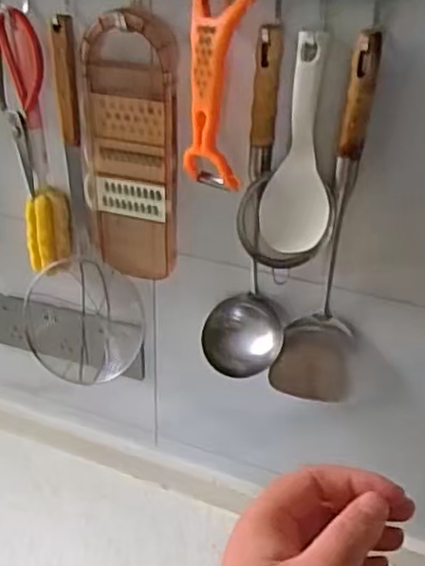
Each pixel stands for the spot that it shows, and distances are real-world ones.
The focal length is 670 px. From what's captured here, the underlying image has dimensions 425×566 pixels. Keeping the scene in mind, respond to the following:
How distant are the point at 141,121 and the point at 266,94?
138mm

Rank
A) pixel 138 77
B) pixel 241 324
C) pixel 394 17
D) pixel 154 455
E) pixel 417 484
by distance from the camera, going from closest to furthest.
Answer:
pixel 394 17 < pixel 138 77 < pixel 241 324 < pixel 417 484 < pixel 154 455

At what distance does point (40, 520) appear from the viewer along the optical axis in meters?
0.899

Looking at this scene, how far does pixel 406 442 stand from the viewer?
0.858m

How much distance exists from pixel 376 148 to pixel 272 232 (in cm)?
12.5

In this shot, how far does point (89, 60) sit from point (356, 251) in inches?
13.11

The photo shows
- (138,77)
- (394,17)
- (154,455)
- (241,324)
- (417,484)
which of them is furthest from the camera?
(154,455)

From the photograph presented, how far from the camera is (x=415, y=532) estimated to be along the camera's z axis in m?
0.841

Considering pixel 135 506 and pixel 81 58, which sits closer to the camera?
pixel 81 58

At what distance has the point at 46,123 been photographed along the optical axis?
2.417 feet

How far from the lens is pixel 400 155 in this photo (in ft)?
2.183

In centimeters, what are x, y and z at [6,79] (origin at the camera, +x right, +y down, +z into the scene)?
(-22.3, -21.9, 72.5)

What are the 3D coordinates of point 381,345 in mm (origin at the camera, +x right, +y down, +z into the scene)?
(215, 81, 858)

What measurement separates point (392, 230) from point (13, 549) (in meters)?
0.627

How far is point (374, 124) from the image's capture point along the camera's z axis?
2.128 feet

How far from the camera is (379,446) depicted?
33.85 inches

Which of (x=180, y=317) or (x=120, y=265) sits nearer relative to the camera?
(x=120, y=265)

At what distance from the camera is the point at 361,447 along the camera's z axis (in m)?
0.856

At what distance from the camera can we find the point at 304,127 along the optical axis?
626mm

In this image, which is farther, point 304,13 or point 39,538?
point 39,538

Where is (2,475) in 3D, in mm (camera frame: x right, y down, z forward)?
(-315, 289, 963)

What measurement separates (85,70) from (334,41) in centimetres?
24.9

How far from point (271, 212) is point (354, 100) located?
0.426 ft
